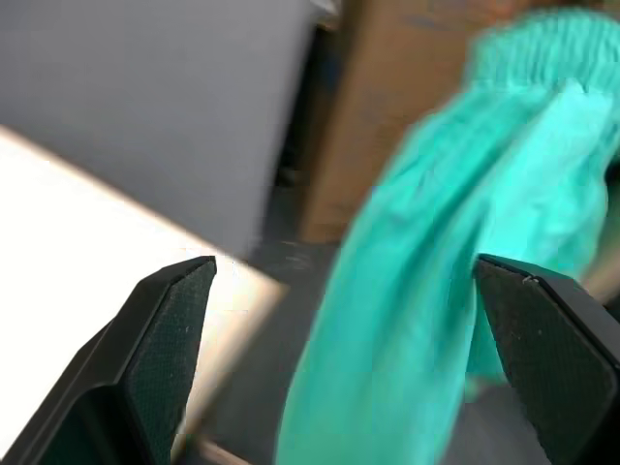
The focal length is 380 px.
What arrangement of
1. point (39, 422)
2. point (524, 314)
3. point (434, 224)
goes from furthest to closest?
point (434, 224), point (524, 314), point (39, 422)

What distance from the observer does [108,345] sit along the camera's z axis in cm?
6.5

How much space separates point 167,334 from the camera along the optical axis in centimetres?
7.3

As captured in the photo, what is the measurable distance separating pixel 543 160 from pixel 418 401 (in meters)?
0.084

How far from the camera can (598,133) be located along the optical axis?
0.127 metres

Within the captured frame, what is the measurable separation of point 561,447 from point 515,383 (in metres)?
0.016

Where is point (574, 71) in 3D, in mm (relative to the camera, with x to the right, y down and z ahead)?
(94, -56, 133)

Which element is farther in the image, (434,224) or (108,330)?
(434,224)

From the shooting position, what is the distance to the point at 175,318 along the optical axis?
7.8cm

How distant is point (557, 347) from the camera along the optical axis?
72mm

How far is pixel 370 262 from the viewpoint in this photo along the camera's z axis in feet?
0.388

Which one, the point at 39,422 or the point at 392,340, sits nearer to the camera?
the point at 39,422

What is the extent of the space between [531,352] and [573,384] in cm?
1.2

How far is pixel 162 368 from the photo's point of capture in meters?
0.071

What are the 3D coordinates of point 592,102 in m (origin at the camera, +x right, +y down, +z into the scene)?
(0.097, -0.044, 0.129)

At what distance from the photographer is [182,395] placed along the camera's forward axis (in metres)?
0.082

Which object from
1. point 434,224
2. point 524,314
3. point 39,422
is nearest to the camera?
point 39,422

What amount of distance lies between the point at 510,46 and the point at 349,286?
111 mm

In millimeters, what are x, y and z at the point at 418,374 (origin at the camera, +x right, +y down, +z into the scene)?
(30, 37, 100)

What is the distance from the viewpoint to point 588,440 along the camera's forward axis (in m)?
0.065

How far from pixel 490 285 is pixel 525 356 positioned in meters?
0.018

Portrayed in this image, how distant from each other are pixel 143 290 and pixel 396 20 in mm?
1051
